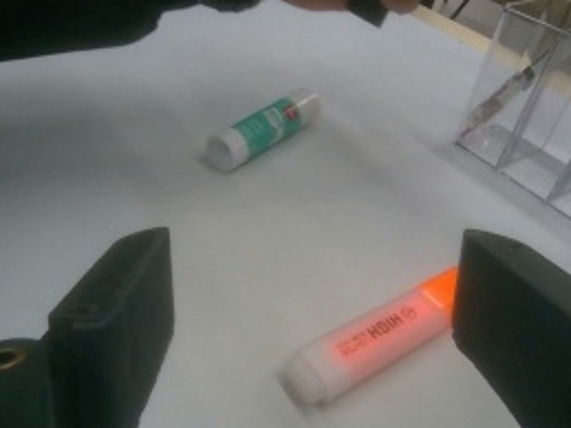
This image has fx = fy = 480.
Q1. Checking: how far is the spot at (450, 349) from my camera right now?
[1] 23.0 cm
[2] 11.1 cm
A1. 1

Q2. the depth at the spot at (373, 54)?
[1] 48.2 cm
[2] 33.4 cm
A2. 1

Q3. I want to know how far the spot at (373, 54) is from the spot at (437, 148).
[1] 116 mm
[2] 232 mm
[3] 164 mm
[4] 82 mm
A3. 3

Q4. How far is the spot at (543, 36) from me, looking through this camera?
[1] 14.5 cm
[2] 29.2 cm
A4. 2

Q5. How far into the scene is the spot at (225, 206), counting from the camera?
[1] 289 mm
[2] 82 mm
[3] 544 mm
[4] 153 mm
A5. 1

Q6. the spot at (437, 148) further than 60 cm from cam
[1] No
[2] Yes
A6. 1

